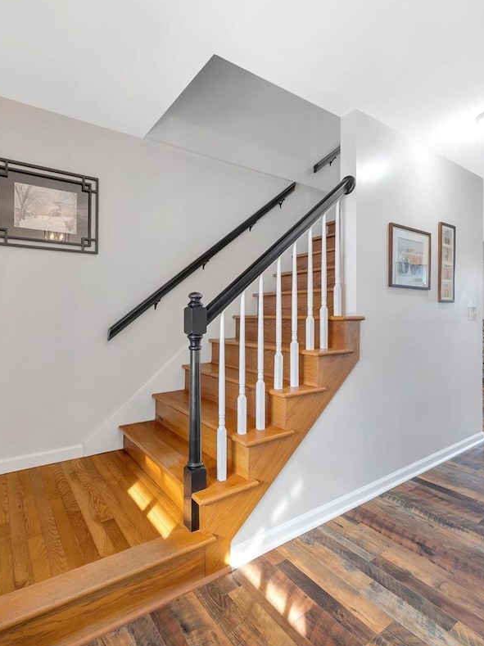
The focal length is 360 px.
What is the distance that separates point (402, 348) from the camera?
8.20 feet

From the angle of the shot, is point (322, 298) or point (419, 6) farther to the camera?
point (322, 298)

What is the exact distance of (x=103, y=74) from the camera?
189 cm

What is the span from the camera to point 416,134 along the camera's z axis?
2.51m

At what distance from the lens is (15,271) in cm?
221

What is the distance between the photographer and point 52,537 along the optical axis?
164 centimetres

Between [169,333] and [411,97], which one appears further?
[169,333]

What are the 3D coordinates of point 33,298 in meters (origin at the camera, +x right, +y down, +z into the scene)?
(-1.33, -0.16, 2.27)

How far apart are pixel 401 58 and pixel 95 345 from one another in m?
2.47

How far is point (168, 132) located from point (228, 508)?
258cm

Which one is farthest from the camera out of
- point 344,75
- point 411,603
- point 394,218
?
point 394,218

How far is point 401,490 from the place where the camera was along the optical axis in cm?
241

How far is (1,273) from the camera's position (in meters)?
2.17

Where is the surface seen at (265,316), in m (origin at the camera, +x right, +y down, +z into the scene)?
(0.16, -0.05, 2.44)

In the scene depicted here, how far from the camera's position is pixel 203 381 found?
2.54 meters

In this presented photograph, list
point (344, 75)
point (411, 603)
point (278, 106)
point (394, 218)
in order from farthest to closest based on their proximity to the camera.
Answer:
1. point (278, 106)
2. point (394, 218)
3. point (344, 75)
4. point (411, 603)

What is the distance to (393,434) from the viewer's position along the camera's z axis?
2458mm

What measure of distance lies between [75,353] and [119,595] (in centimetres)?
149

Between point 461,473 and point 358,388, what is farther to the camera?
point 461,473

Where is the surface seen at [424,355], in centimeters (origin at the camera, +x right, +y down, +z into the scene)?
(135, 24, 268)

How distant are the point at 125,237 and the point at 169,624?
220cm

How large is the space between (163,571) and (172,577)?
0.18 ft

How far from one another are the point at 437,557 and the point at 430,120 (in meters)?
2.53
